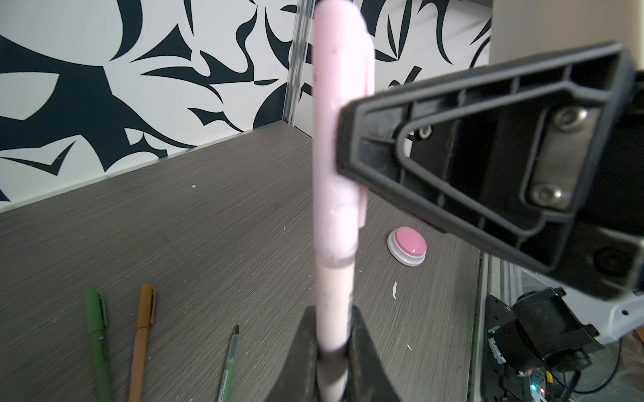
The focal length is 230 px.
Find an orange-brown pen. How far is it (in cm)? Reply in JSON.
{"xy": [148, 293], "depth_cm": 31.2}
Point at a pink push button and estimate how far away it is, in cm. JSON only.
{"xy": [406, 242], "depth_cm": 49.0}
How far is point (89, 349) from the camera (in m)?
0.264
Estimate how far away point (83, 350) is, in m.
0.263
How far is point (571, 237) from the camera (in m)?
0.071
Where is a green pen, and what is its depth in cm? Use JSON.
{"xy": [95, 303], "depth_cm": 28.8}
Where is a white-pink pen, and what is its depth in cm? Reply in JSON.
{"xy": [343, 48], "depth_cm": 4.8}
